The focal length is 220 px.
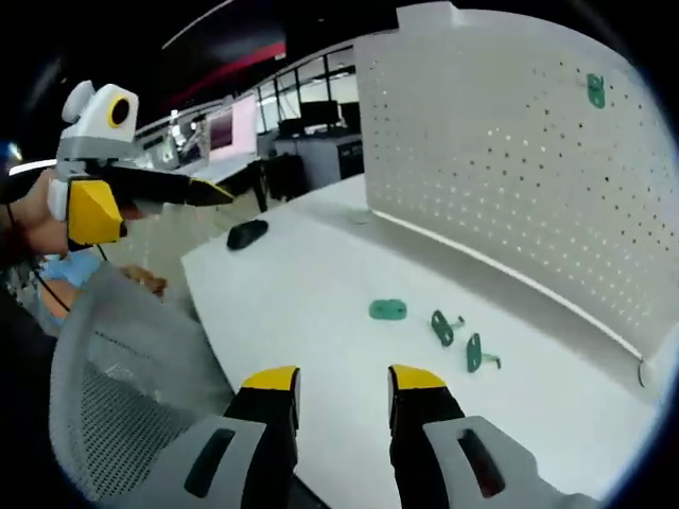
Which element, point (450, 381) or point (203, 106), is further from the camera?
point (203, 106)

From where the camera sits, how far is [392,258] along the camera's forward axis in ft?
1.153

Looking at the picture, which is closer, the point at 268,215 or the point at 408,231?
the point at 408,231

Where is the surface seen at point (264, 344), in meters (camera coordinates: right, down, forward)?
(-0.094, 0.096, 0.243)

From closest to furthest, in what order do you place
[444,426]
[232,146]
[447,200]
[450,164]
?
[444,426] < [450,164] < [447,200] < [232,146]

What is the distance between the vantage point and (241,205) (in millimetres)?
2892

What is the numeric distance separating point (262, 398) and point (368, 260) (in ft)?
0.975

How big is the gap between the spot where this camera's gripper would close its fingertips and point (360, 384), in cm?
9.5

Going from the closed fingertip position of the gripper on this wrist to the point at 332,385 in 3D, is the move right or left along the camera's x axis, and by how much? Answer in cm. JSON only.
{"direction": "left", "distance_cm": 2.2}

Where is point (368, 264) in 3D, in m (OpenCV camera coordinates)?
(0.038, 0.003, 0.346)

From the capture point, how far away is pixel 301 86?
12.692ft

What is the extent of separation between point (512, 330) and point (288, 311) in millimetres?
294

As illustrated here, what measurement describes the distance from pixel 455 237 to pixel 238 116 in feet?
2.512

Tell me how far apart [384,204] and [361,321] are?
0.268 metres

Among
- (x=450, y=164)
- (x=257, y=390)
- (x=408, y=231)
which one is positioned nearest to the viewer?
(x=257, y=390)

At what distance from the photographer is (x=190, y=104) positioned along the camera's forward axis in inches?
133.50

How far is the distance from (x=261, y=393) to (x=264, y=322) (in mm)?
210

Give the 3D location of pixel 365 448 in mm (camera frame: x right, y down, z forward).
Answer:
(19, 160, 145)

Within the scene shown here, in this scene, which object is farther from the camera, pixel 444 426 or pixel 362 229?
pixel 362 229

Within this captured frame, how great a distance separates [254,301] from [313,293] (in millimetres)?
88

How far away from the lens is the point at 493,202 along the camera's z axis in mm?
266

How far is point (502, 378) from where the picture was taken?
0.172 m

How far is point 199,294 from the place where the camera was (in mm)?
322

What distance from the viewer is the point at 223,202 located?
0.184 meters

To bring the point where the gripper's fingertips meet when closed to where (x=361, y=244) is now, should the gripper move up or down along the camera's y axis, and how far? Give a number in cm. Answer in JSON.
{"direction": "up", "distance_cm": 8.8}

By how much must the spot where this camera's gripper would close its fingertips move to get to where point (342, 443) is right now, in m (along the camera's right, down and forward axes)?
(-0.013, 0.103, 0.023)

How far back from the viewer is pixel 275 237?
1.456 feet
